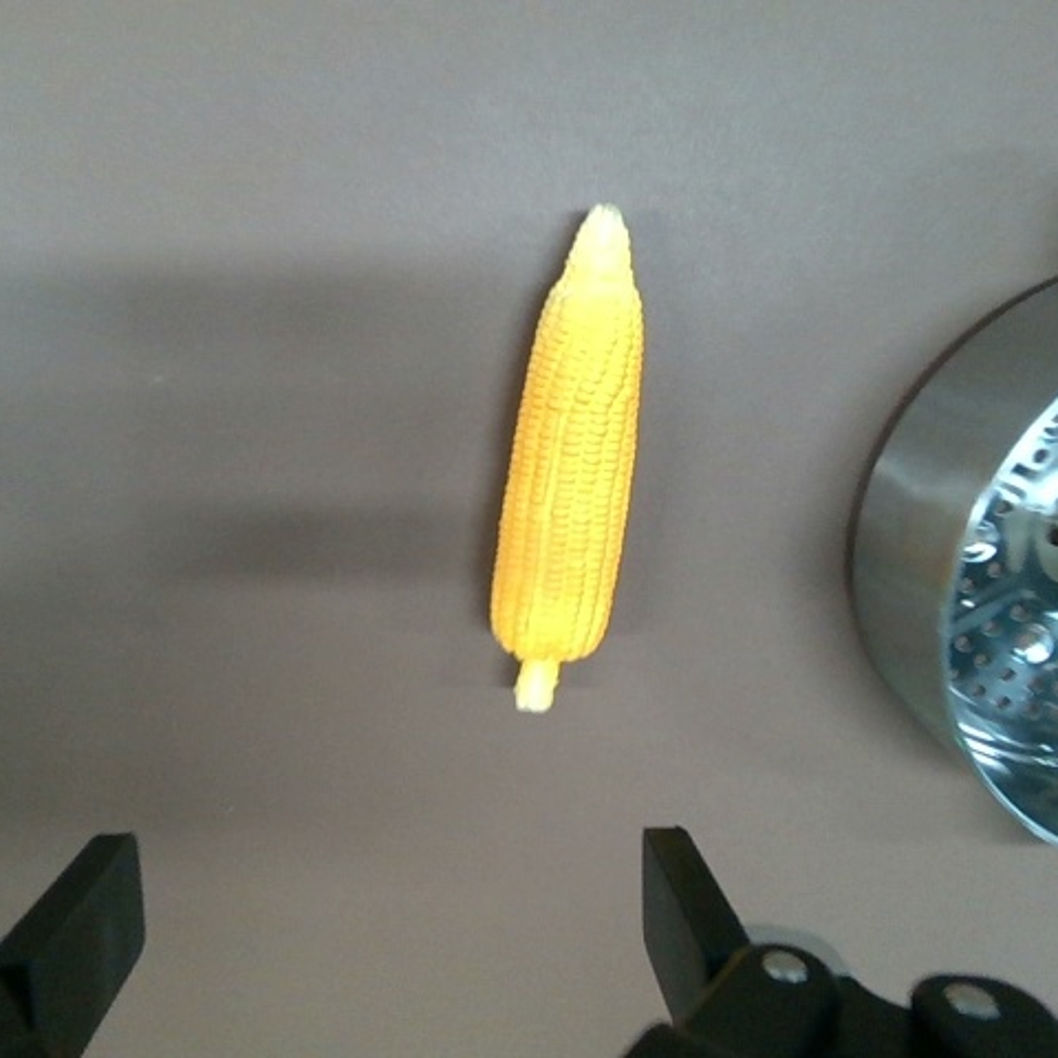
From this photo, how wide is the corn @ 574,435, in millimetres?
Somewhere near 46 mm.
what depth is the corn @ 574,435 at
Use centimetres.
It's roughly 31.9 cm from the lens.
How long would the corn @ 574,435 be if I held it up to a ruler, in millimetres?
I'd guess 205 mm.
